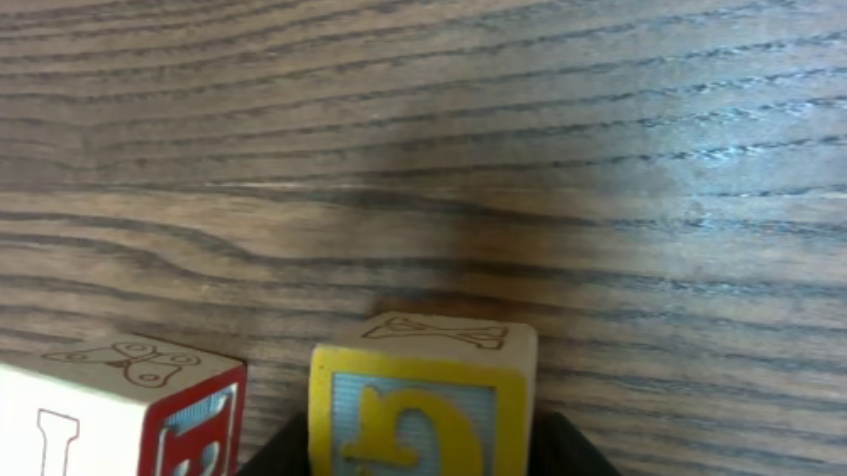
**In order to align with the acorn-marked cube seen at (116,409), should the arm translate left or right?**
left

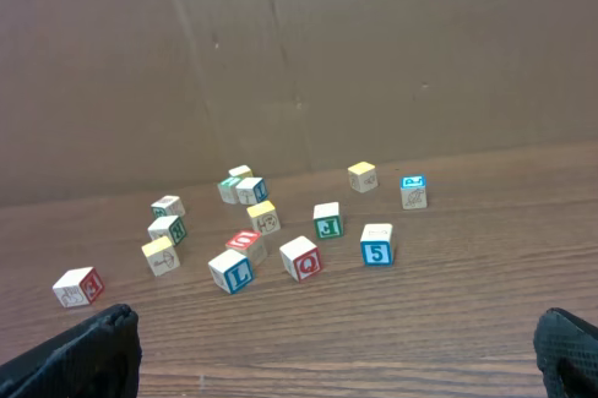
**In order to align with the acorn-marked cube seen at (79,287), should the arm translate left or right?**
left

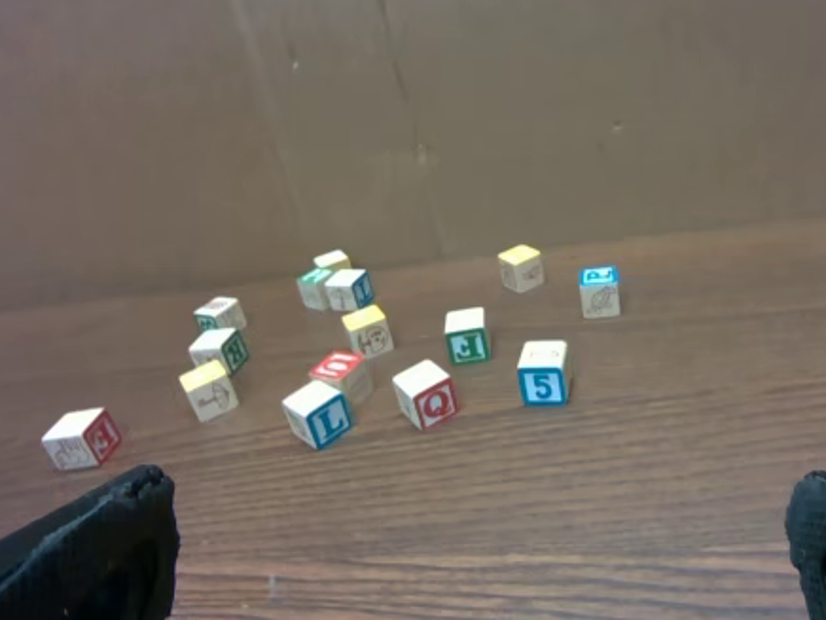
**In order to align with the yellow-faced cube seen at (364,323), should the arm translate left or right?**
left

